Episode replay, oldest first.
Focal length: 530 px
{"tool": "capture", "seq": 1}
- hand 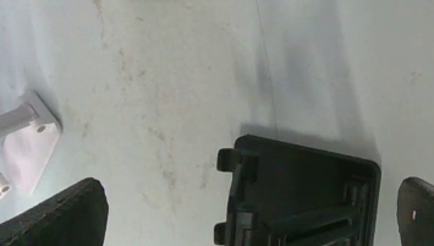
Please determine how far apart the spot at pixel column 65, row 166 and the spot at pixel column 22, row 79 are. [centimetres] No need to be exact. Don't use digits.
Eleven centimetres.
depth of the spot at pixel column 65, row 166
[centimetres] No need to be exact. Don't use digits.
Fifty-five centimetres.
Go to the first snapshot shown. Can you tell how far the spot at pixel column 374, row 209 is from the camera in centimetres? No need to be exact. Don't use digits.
Thirty-five centimetres.
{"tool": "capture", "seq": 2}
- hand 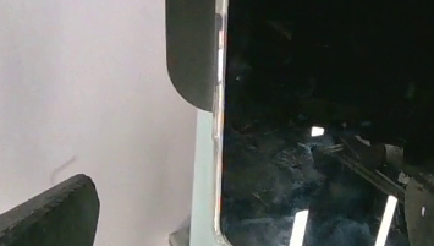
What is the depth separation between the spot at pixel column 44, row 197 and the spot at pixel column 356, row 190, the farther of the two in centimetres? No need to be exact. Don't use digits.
Four centimetres.
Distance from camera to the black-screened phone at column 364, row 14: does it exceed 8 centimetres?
Yes.
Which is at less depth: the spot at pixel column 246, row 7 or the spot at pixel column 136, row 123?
The spot at pixel column 246, row 7.
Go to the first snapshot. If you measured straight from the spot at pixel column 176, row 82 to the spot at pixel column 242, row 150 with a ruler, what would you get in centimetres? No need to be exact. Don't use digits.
Nine centimetres.
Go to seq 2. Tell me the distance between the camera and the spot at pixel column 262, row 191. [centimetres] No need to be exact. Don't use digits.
Seventeen centimetres.
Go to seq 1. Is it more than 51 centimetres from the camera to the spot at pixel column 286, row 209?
No.
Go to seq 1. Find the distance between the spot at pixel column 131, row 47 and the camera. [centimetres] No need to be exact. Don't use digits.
Forty-seven centimetres.
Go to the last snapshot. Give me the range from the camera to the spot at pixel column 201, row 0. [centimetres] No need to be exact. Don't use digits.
Sixteen centimetres.
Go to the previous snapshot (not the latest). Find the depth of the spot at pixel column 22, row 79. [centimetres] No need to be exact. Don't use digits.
Fifty-seven centimetres.
